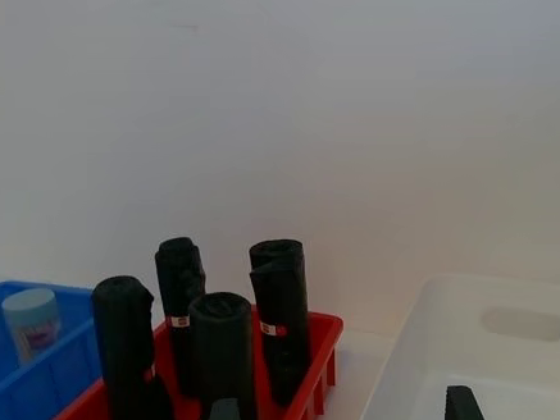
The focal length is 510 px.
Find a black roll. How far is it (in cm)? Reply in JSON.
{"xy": [277, 260], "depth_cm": 42.8}
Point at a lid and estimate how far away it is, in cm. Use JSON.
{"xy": [30, 307], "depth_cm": 51.1}
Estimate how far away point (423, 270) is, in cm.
57.5
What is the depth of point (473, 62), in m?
0.481
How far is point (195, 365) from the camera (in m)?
0.355
